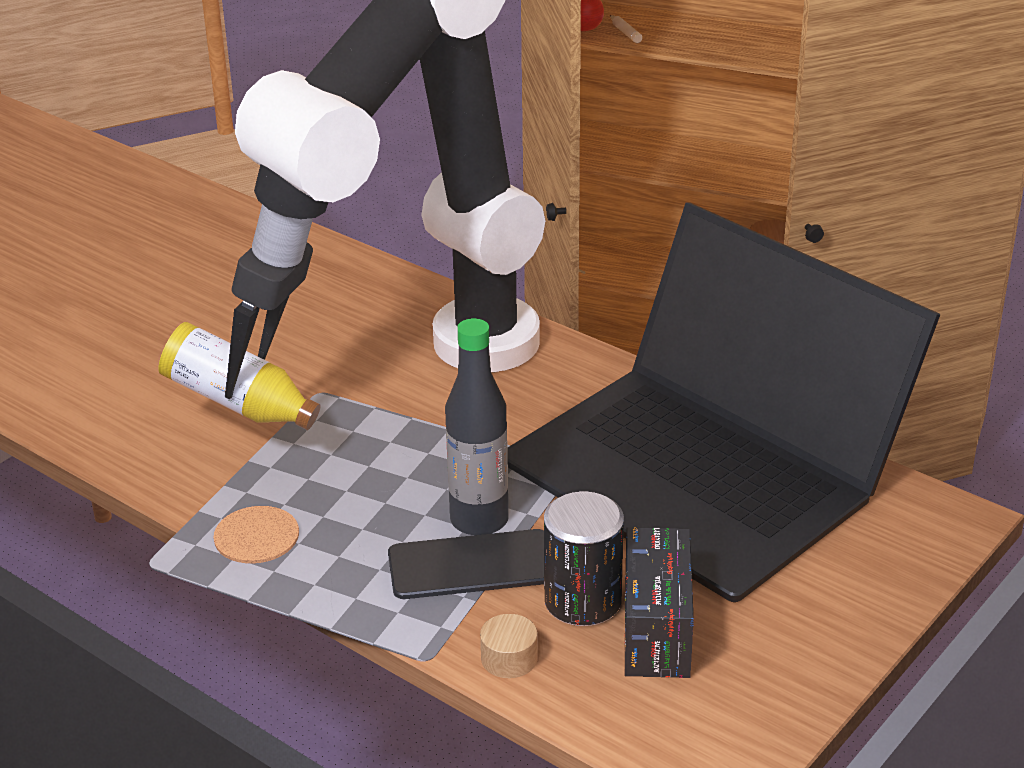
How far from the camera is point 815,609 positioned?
1.713m

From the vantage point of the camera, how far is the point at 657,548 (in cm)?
167.6

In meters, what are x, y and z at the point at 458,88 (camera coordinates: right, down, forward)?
(-0.055, -0.303, 1.842)

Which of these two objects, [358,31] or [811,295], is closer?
[358,31]

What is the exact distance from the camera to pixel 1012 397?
3.254m

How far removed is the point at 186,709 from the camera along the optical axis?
115.1cm

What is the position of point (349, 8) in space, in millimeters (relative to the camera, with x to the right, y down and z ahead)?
(-427, -987, 4722)

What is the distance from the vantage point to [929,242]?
2745 mm

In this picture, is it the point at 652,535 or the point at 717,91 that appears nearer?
the point at 652,535

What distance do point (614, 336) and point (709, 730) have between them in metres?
1.865

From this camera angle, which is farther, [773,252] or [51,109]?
[51,109]

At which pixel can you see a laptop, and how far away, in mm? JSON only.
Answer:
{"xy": [743, 404], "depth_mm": 1927}

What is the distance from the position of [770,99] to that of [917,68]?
48.8 centimetres

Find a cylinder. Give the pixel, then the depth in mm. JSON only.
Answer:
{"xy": [508, 645], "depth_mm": 1632}

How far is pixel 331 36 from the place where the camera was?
180.31 inches

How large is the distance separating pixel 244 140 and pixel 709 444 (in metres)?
0.587

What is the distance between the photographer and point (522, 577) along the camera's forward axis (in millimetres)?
1743

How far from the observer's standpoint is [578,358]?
2.065 m

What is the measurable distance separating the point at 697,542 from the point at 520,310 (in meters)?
0.430
